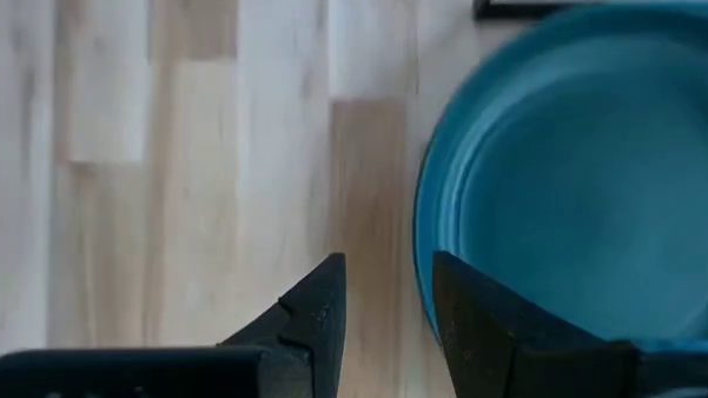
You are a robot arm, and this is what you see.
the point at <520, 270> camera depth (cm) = 17.9
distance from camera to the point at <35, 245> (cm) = 17.7
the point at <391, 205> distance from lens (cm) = 18.5
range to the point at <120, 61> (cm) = 18.4
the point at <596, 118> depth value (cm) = 18.3
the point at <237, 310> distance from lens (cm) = 18.0
